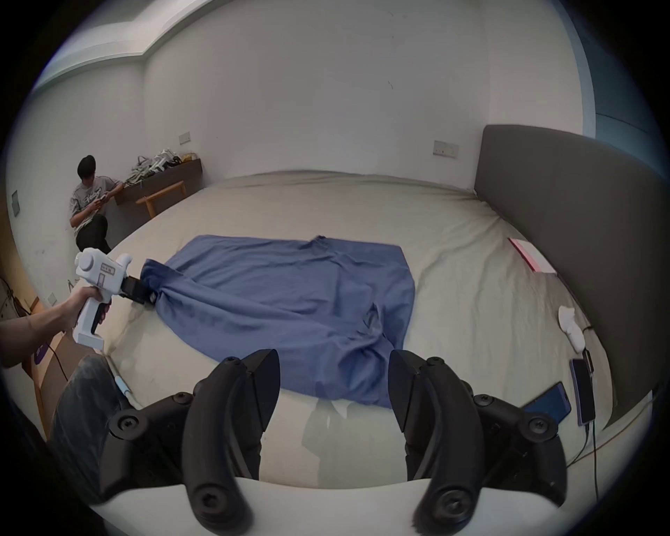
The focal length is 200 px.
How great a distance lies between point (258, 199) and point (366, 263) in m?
0.69

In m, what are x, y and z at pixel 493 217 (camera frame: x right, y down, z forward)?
(0.778, -0.251, 0.745)

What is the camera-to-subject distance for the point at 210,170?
142.4 cm

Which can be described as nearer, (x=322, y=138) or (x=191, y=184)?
(x=322, y=138)

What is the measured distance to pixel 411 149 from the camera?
42.61 inches

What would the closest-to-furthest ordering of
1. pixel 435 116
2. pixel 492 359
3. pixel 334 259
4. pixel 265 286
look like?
pixel 492 359
pixel 265 286
pixel 334 259
pixel 435 116

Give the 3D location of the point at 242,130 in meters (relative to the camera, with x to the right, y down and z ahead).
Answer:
(-0.719, -1.064, 1.178)

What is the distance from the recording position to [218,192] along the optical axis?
1076 millimetres

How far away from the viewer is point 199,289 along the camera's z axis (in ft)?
1.20

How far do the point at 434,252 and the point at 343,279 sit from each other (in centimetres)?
27.1

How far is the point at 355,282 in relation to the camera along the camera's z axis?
0.40 meters

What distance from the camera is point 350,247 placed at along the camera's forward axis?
19.52 inches

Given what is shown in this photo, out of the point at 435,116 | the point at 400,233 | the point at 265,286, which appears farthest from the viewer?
the point at 435,116

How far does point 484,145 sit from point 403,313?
1295 millimetres

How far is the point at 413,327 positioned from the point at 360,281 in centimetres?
14.4

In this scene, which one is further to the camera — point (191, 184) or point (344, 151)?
point (191, 184)

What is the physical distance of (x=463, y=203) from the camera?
857 millimetres

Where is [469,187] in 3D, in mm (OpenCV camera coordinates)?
(948, -574, 1115)

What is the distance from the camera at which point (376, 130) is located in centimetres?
105.7

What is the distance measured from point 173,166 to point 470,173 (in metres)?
2.32

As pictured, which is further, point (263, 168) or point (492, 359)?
point (263, 168)

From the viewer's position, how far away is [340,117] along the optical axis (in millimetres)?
1049

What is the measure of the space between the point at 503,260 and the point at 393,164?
98.6 centimetres
